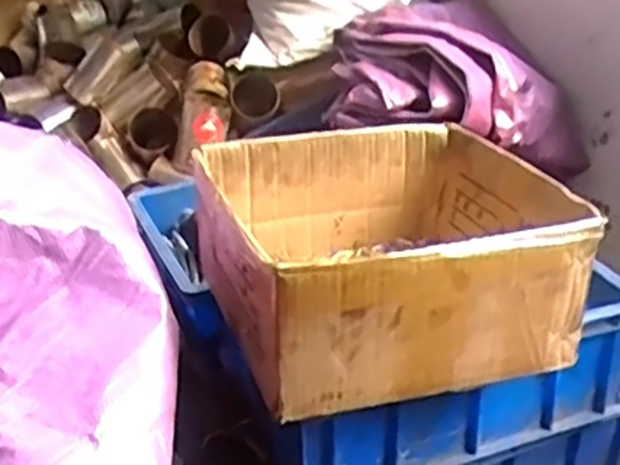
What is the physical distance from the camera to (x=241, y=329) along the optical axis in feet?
2.346

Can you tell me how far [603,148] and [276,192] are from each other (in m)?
0.706

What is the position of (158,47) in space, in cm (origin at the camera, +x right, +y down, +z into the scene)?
(-29.3, -35.9, 156.2)

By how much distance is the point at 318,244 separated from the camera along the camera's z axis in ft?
2.977

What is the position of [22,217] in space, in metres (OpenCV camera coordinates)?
(-0.239, -0.013, 0.669)

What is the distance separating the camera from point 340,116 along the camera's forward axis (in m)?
1.274

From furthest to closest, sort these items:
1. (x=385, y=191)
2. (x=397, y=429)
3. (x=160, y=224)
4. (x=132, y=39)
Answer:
(x=132, y=39)
(x=160, y=224)
(x=385, y=191)
(x=397, y=429)

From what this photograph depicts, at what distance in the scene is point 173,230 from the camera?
3.715 feet

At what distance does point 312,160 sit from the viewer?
2.830ft

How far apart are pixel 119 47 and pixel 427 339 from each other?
1081 mm

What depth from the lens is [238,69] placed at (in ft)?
4.850

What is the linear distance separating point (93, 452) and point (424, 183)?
0.505 m

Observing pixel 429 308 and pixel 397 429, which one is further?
pixel 397 429

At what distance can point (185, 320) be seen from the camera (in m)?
1.013

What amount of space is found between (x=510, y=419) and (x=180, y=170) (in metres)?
0.782

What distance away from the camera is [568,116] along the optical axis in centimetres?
132.8

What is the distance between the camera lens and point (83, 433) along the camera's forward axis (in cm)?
54.6

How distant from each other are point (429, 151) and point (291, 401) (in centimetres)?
37.0

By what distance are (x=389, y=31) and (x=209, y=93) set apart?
358mm

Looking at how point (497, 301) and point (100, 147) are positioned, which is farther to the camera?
point (100, 147)

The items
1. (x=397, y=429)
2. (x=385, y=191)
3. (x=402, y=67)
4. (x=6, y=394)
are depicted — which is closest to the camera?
(x=6, y=394)

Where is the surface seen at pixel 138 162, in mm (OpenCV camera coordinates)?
(-328, -135, 1541)

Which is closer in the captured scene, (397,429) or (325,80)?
(397,429)
